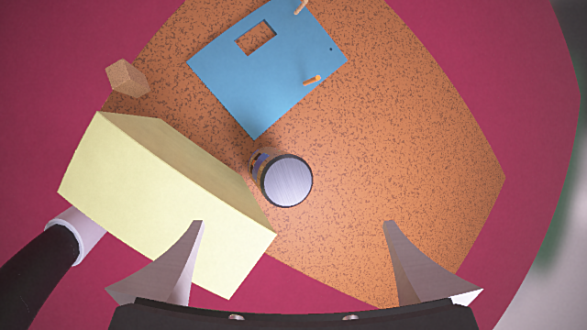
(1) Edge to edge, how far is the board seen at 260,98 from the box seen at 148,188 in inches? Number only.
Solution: 2.2
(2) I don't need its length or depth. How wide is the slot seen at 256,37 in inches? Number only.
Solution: 1.3
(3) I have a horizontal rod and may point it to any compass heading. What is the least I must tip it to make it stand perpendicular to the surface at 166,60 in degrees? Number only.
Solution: 90
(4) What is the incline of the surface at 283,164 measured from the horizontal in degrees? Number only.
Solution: 1
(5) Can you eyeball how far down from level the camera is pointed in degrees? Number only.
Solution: 71
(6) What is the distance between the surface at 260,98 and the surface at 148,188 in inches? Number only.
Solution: 10.5
